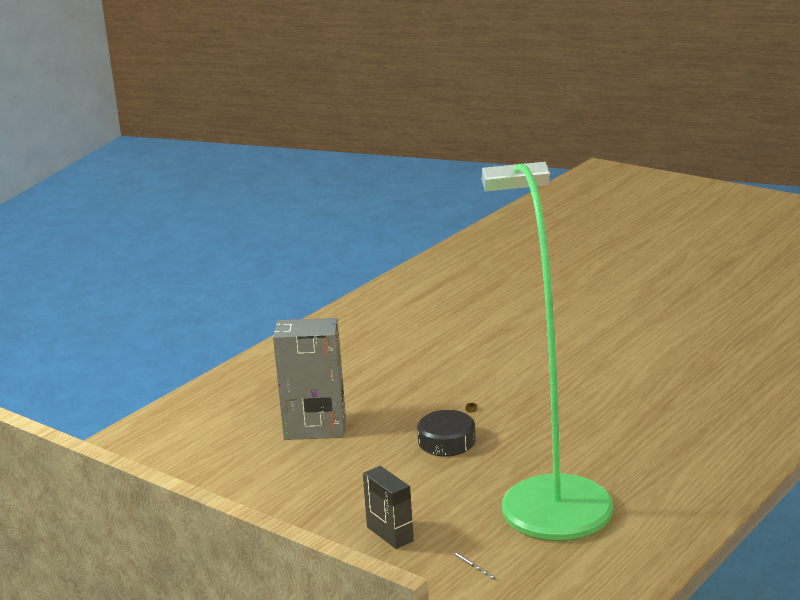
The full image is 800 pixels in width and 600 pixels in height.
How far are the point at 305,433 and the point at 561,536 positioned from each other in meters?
0.466

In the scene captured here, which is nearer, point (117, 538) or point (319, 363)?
point (117, 538)

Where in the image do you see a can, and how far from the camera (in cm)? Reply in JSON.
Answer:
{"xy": [446, 433], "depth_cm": 208.6}

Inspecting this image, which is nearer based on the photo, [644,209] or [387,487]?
[387,487]

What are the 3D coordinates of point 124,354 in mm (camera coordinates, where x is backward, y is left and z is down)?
(-3996, 762, 151)

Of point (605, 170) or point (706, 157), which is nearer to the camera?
point (605, 170)

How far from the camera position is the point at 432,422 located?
6.948 ft

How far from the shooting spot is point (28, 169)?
17.439 feet

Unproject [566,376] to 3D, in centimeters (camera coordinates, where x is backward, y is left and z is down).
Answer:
(-230.0, -26.5, 12.2)

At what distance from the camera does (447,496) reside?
6.551 ft

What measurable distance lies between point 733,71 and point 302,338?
3096mm

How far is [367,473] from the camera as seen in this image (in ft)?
6.230

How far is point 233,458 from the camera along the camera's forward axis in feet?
6.975

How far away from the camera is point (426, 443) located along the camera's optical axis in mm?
2096

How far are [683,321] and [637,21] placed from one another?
2.612 m

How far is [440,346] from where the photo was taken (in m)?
2.425

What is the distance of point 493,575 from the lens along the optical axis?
1813mm

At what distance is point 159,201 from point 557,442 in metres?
3.428
